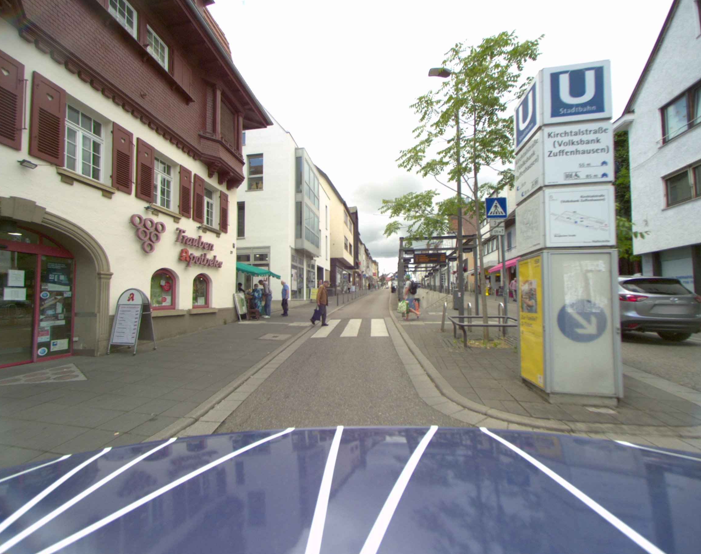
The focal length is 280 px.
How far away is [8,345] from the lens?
19.6 feet

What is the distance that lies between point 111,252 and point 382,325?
7886mm

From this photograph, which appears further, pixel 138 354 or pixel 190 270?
pixel 190 270

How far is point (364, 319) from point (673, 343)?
8521 mm

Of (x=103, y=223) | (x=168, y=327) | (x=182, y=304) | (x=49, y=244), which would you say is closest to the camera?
(x=49, y=244)

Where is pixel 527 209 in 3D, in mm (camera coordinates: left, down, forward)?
(-2225, -850, 3640)

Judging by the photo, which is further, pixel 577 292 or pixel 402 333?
pixel 402 333

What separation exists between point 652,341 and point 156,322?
12.7 meters

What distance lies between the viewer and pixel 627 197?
14.8 metres

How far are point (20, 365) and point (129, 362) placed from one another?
7.47ft

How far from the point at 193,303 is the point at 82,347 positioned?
379 centimetres

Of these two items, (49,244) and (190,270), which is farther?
(190,270)

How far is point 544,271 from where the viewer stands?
3308 millimetres

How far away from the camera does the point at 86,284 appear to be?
5710 mm

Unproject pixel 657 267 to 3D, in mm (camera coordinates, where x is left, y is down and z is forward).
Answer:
(-12075, -368, 11466)

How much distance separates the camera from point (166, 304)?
792 centimetres

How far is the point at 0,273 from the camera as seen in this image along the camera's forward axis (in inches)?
274

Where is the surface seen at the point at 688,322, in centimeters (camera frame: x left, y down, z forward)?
(-708, 96, 609)

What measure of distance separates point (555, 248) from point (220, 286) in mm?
10010

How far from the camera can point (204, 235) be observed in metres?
9.32

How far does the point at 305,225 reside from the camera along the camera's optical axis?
60.8 ft

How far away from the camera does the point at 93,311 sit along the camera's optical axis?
570 cm

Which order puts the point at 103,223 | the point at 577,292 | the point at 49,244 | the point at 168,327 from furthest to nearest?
the point at 168,327, the point at 103,223, the point at 49,244, the point at 577,292
